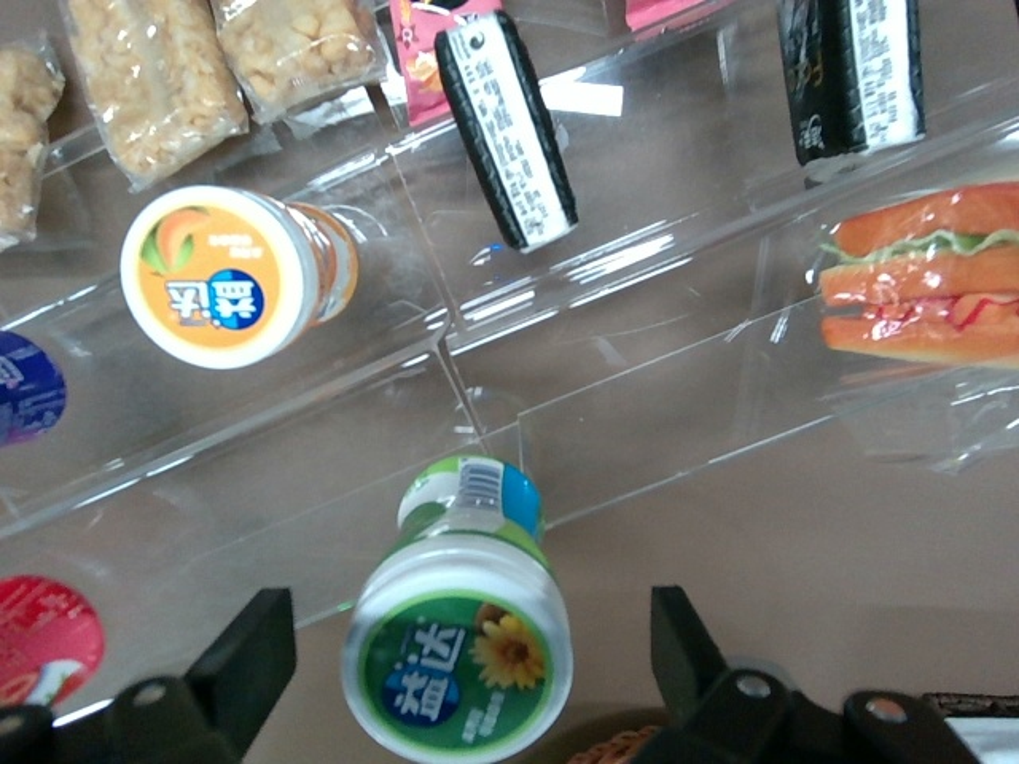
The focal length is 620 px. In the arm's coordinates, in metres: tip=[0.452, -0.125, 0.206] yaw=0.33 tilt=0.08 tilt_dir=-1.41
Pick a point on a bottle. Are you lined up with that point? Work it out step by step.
Bottle: at (457, 653)
Spot straight below the gripper: (478, 593)
Offset right in the picture ≈ -0.004 m
Offset up in the picture ≈ -0.005 m
Picture right, in the arm's axes = (cos(yaw), sin(yaw)) = (cos(0.33), sin(0.33)) = (0.946, 0.324)
Picture up, in the arm's axes = (-sin(yaw), cos(yaw)) = (-0.324, 0.946)
Move = offset right × picture right + offset up × picture up = -0.004 × (0.946, 0.324) + (-0.005) × (-0.324, 0.946) = (-0.002, -0.006) m
New position = tip + move = (0.452, -0.125) + (-0.002, -0.006) = (0.450, -0.131) m
Distance to move = √((-0.002)² + (-0.006)²) = 0.006 m
Lined up (within 0.02 m)? 0.006 < 0.02, so yes
